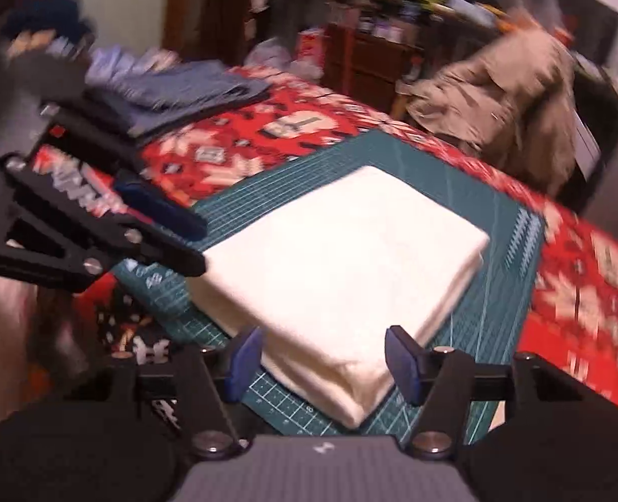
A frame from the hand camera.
How far away does the folded blue garment near <185, 95> sit from the point where this was shot? [metres] Digits only.
0.47

What's the distance to pixel <471, 53> from the camera position? [metres] Digits only.
1.64

Next, the distance between the folded blue garment near <185, 95> and pixel <589, 51>. [metres] Digits only.
1.99

Can you tell me which is farther away, pixel <589, 51> or pixel <270, 35>?
pixel <270, 35>

How far is pixel <528, 20> from where the picture was taken? [metres] Digits only.
1.20

Is pixel <121, 2> more remote from the camera than pixel <530, 196>? Answer yes or no.
yes

What depth does the camera see pixel <122, 323> at? [metres] Digits only.
0.23

